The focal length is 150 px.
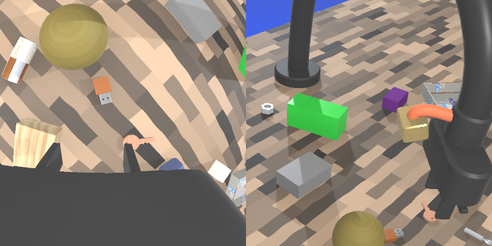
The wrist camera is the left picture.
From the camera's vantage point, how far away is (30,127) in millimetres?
137

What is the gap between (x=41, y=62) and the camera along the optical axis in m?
0.15

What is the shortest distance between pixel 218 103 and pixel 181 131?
78 millimetres

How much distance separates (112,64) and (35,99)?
101 millimetres

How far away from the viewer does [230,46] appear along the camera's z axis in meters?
0.19

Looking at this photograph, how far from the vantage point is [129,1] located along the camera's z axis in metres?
0.15

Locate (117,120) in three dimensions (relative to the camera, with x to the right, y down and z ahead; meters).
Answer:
(-0.007, -0.003, 0.183)

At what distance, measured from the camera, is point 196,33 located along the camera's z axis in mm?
160

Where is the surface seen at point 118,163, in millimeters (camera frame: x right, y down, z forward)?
(-5, 52, 195)

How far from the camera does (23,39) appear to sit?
0.12 meters

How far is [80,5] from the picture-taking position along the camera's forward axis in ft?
0.32

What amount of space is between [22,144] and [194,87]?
22.2 cm

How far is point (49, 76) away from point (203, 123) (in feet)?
0.71

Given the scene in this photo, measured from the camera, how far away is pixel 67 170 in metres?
0.19

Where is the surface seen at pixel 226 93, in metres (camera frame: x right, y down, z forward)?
(0.162, -0.046, 0.200)

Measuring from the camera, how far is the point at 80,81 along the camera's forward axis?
16.6 centimetres
